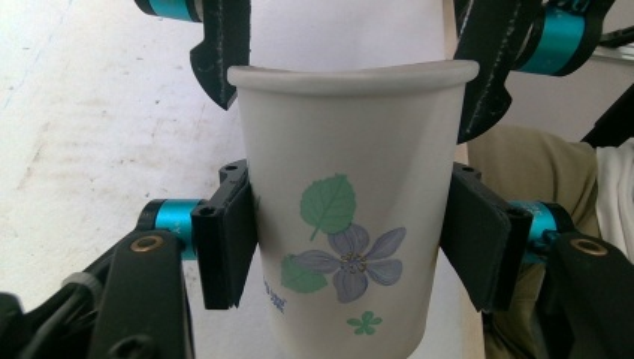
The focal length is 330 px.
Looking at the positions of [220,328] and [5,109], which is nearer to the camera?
[220,328]

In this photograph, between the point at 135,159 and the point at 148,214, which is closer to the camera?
the point at 148,214

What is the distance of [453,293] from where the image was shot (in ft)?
0.562

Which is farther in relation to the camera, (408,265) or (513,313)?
(513,313)

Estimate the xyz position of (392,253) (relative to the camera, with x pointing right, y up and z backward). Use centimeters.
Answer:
(1.6, -1.6, -6.9)

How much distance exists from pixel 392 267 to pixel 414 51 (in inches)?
8.43

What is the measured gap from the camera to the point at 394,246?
0.222 feet

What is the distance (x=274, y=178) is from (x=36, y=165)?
21.7cm

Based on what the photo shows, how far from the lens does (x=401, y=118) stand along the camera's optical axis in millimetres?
56

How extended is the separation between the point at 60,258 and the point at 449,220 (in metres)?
0.203

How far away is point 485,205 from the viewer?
0.069m

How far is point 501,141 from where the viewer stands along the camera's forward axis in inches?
12.68

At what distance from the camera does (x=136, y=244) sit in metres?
0.064

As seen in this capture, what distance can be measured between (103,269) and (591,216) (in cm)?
33.7

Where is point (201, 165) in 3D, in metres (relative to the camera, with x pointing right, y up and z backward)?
(-0.072, 0.009, -0.202)

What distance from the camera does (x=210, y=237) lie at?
67 millimetres

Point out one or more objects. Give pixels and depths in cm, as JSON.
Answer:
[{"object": "purple flower", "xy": [352, 262], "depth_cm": 6.8}, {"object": "single paper cup", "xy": [352, 225], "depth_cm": 6.4}]

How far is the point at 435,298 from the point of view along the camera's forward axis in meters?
0.171
